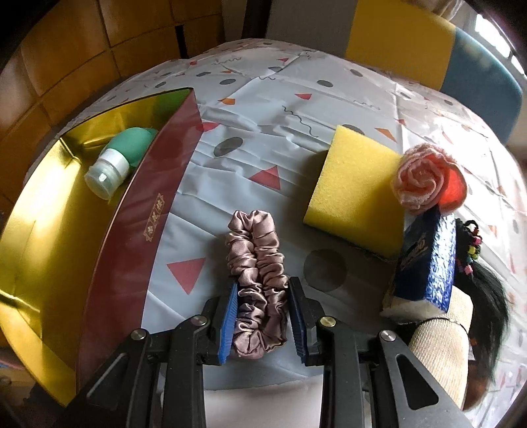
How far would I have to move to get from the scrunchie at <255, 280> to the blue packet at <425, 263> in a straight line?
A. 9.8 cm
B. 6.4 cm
A
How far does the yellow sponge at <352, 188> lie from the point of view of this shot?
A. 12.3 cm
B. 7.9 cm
A
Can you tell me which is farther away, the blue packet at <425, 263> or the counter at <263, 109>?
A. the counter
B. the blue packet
A
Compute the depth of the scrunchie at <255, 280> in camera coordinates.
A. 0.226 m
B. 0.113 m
B
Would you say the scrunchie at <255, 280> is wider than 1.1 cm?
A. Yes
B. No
A
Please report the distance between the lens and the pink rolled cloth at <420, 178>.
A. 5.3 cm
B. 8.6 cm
B
